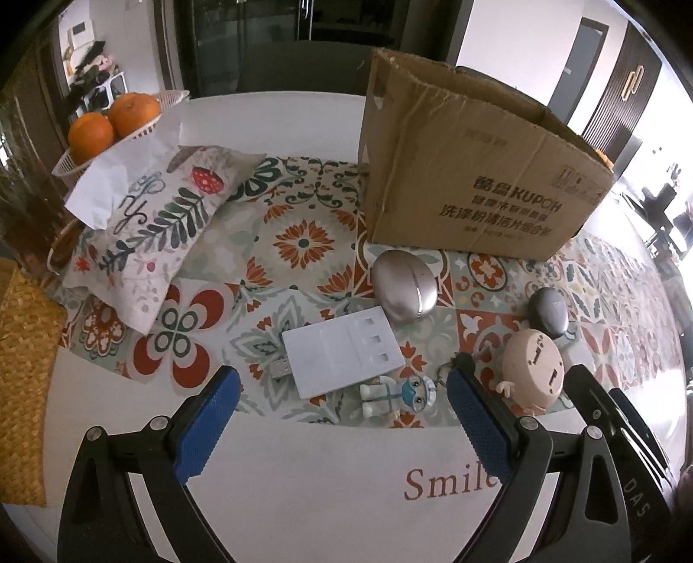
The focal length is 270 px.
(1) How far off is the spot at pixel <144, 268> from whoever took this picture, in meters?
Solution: I'd say 0.161 m.
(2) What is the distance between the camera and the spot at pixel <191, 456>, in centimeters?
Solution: The depth is 6.2 cm.
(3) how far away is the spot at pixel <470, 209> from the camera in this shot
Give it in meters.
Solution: Somewhere near 0.192 m.
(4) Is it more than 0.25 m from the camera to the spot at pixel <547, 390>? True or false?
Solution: False.
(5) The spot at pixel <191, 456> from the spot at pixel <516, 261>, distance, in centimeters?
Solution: Around 32.4 cm.
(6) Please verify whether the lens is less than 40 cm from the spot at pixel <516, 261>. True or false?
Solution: True.
